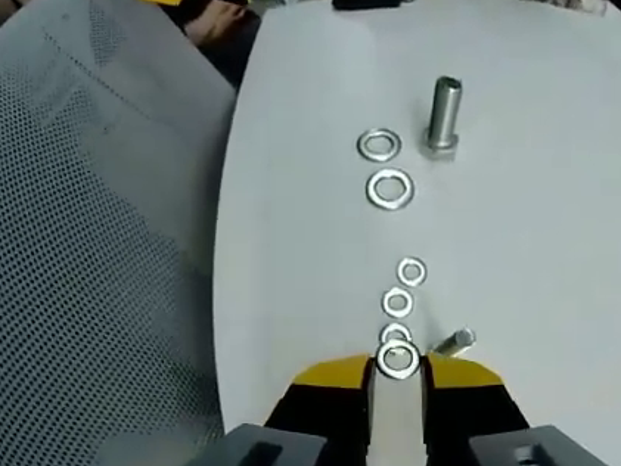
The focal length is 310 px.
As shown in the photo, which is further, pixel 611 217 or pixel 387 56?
pixel 387 56

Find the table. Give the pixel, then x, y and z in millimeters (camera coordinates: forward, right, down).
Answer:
(602, 205), at (175, 240, -21)

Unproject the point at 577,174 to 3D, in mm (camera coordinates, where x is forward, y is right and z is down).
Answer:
(194, 227, -50)

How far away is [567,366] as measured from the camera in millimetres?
135

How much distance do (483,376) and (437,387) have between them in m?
0.01

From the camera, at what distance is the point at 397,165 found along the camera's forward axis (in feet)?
0.77

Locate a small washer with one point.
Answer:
(397, 360)

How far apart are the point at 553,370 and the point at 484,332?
5.6 centimetres

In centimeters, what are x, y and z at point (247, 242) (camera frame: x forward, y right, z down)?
(23.1, -4.8, 0.7)

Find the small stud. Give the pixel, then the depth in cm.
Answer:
(453,341), 11.8 cm

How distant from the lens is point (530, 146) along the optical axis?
0.715 ft

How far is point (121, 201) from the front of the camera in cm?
19.7

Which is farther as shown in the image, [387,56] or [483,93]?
[387,56]

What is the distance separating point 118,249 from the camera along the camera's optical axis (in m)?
0.19

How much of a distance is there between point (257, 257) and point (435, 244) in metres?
0.12

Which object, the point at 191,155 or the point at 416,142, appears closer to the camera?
the point at 416,142

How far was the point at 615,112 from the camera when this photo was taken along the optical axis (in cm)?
21.7

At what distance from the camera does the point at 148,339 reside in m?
0.18

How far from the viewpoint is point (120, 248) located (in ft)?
0.61

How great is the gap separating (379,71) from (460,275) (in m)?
0.24
